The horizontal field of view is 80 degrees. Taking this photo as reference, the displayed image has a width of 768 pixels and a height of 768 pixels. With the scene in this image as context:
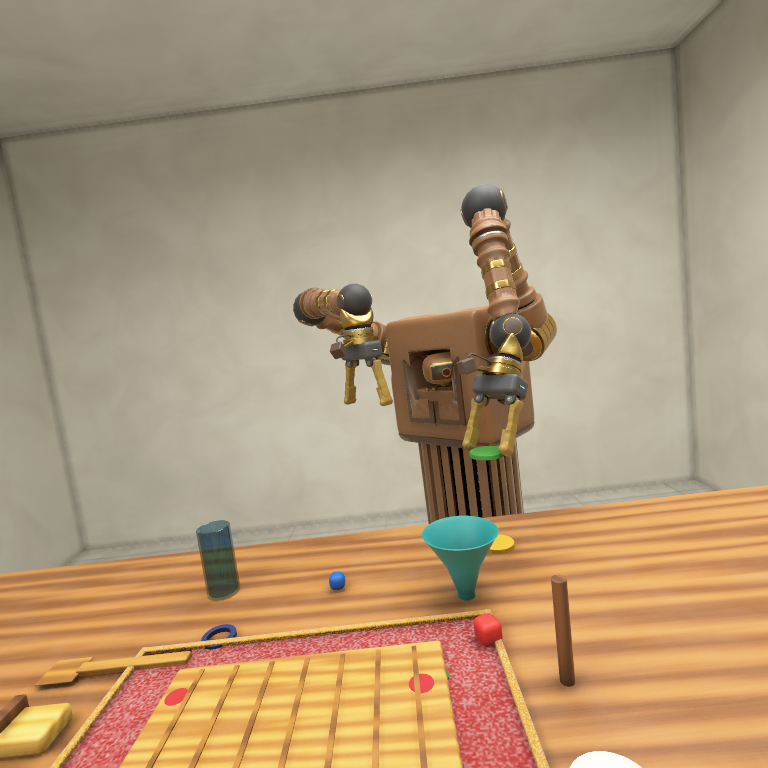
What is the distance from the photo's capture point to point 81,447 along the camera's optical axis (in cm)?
294.2

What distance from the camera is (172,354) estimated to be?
2.870m

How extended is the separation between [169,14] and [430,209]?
1.531 meters

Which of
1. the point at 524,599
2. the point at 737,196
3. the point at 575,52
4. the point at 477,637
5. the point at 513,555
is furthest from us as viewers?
the point at 575,52

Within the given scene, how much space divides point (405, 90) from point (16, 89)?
2016 millimetres

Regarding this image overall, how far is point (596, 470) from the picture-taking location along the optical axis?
9.644ft

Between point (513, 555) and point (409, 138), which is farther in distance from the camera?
point (409, 138)

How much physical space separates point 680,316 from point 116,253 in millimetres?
3486

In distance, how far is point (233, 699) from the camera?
526 mm

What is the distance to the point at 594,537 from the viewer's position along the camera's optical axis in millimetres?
809

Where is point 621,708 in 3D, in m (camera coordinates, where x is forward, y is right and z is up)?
(0.462, 0.239, -0.327)

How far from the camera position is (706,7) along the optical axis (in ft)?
7.591

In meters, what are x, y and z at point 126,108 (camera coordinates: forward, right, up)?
(2.579, -1.450, 1.551)

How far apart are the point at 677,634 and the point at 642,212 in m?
2.842

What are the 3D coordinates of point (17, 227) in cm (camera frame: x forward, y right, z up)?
(278.1, -222.6, 95.0)

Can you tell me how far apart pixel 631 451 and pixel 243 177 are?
294.7cm

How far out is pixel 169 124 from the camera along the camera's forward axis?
2.714 meters

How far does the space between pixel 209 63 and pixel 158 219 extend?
927 mm

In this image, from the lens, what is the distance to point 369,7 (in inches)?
79.43

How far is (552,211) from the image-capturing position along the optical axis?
2.758 meters

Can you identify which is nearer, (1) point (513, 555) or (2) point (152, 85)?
(1) point (513, 555)

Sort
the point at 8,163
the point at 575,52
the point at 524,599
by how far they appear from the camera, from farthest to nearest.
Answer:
1. the point at 8,163
2. the point at 575,52
3. the point at 524,599
